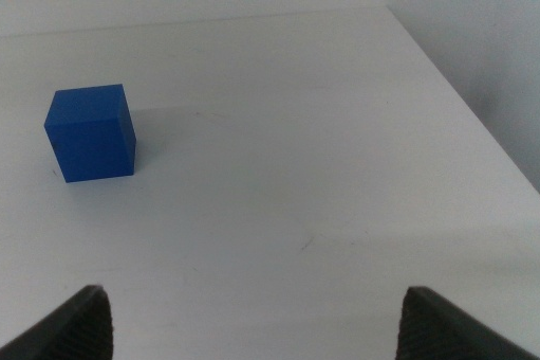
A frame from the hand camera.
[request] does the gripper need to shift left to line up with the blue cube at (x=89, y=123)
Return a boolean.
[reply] True
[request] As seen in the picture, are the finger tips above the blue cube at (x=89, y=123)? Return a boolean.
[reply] False.
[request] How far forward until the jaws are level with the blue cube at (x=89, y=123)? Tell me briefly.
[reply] 231 mm in the pointing direction.
